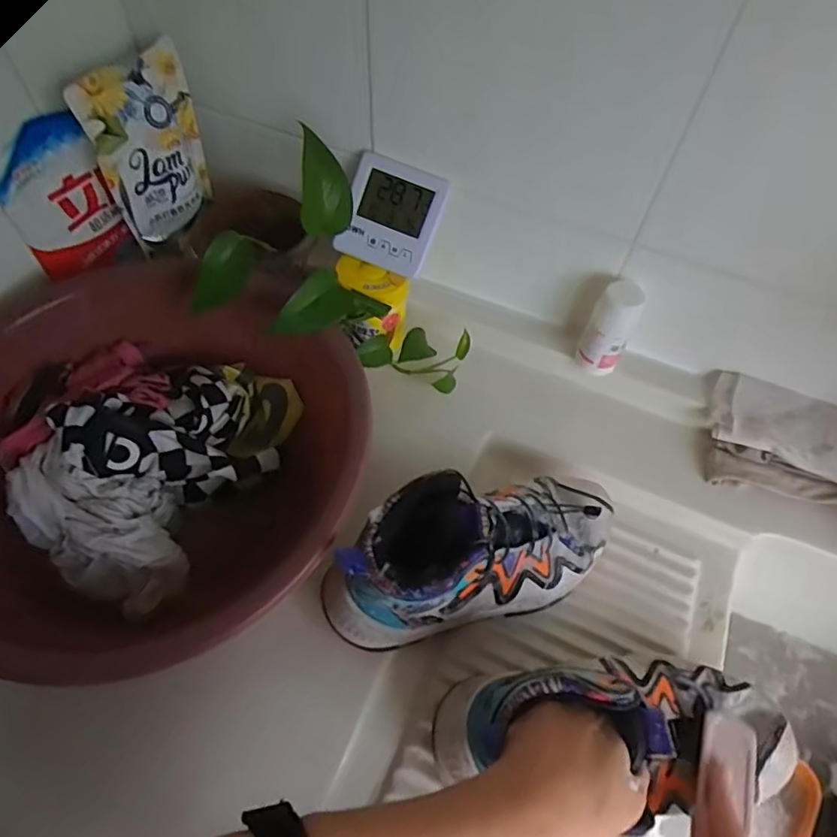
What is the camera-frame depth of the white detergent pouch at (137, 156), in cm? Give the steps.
Opposite edges: (103, 65), (183, 234)
Physical span parallel to the image plane ≈ 18.6 cm
Span in the image = √((183 − 103)² + (234 − 65)²) = 187 px
Focal length ≈ 580 px
Depth = focal length × physical span / span in the image = 580 × 18.6 / 187 = 57.7 cm
